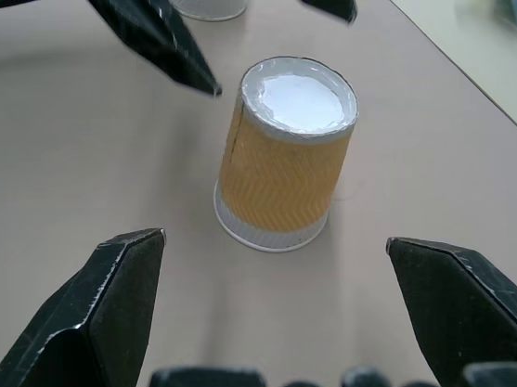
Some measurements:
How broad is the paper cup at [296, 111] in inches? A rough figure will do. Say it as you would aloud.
two inches
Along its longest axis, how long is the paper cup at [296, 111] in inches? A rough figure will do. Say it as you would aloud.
four inches
